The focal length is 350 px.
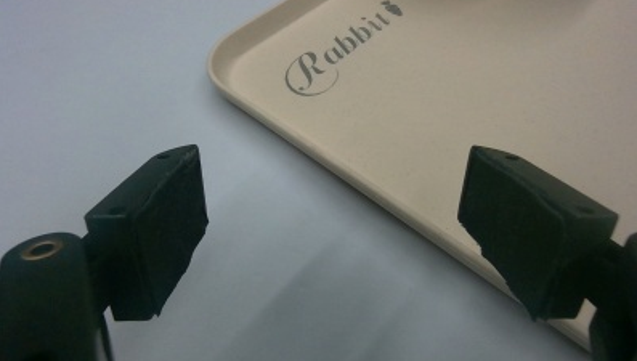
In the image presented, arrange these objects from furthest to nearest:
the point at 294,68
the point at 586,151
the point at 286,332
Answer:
the point at 294,68 → the point at 586,151 → the point at 286,332

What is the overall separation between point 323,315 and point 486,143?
10.5 centimetres

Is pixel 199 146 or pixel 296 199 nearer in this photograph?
pixel 296 199

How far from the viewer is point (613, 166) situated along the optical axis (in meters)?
0.148

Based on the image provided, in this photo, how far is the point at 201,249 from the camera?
14.3cm

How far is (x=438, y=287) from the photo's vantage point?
0.422 ft

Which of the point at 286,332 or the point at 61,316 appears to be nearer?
the point at 61,316

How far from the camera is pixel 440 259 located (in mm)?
135

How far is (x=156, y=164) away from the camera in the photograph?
0.090m

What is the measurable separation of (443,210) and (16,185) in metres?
0.201

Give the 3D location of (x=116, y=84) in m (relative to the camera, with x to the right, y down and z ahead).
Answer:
(-0.121, -0.058, 0.205)

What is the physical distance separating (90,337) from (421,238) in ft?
0.384

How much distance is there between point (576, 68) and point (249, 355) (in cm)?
20.8

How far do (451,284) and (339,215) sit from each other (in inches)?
1.99

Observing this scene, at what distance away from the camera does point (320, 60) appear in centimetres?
19.9

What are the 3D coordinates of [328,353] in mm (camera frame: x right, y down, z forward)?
(3, 59, 119)

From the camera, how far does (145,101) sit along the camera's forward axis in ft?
0.639

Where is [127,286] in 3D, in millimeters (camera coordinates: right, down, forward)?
(-40, 22, 72)

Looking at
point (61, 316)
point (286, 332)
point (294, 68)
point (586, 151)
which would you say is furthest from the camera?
point (294, 68)

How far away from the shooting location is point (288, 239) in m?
0.143

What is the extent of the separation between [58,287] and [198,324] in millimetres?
77

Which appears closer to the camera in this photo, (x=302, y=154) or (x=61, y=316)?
(x=61, y=316)

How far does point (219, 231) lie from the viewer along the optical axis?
14.7 cm
